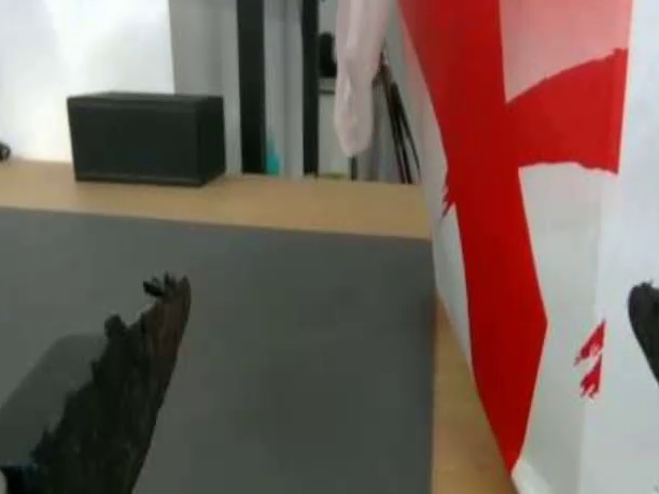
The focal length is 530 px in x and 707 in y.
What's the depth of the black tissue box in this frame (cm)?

79.3 centimeters

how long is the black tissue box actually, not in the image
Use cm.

22.9 centimeters

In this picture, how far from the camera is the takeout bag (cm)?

18.7 centimeters

